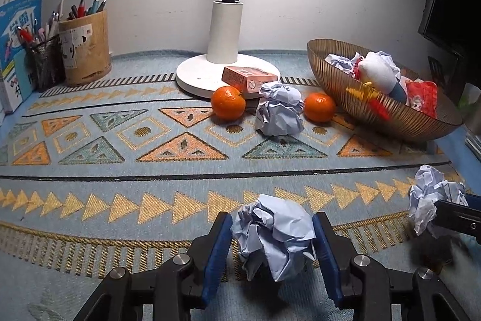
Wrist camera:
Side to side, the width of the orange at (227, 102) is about 3.3 cm.
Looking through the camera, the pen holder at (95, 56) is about 25.0 cm away.
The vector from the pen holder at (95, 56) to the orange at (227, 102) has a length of 27.0 cm.
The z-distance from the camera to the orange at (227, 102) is 21.9 cm.
